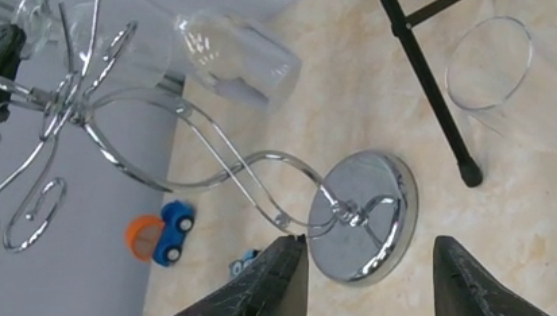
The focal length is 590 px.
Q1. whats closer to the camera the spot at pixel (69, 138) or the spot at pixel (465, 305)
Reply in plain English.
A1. Comparing the spot at pixel (69, 138) and the spot at pixel (465, 305), the smaller distance from the camera belongs to the spot at pixel (465, 305).

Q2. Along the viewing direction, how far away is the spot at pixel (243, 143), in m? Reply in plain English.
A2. Relative to the camera, the spot at pixel (243, 143) sits at a depth of 0.88 m.

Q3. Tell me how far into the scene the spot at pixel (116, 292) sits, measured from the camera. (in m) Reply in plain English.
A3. The spot at pixel (116, 292) lies at roughly 1.00 m from the camera.

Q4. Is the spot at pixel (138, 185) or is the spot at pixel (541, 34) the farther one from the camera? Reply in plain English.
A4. Between the spot at pixel (138, 185) and the spot at pixel (541, 34), the one lying at greater depth is the spot at pixel (138, 185).

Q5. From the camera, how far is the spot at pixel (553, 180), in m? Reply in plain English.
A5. The camera sees the spot at pixel (553, 180) at a depth of 0.46 m.

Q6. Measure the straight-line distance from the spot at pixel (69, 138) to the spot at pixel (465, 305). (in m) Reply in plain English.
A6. The distance of the spot at pixel (69, 138) from the spot at pixel (465, 305) is about 0.99 m.

